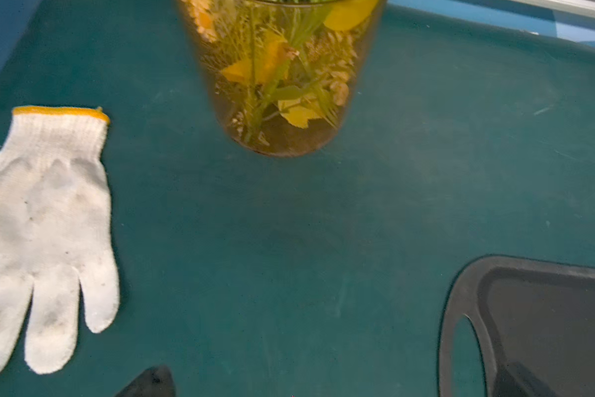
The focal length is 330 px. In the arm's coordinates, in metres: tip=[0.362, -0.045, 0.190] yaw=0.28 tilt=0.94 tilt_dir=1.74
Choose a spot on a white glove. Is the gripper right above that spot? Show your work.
White glove: at (29, 210)
Spot straight below the gripper: (301, 352)
Error right in the image ≈ -0.209 m
Error up in the image ≈ 0.090 m
Image right, in the arm's axes = (cos(yaw), sin(yaw)) = (cos(0.28), sin(0.28)) = (0.961, 0.276)
Image up, in the arm's axes = (-sin(yaw), cos(yaw)) = (-0.276, 0.961)
Move = error right × image right + error up × image up = -0.209 × (0.961, 0.276) + 0.090 × (-0.276, 0.961) = (-0.226, 0.029) m
Target = tip + move = (0.362, -0.045) + (-0.226, 0.029) = (0.136, -0.016) m
Length of the move = √((-0.226)² + 0.029²) = 0.228 m
Lined up (within 0.02 m)? 0.228 ≥ 0.02, so no
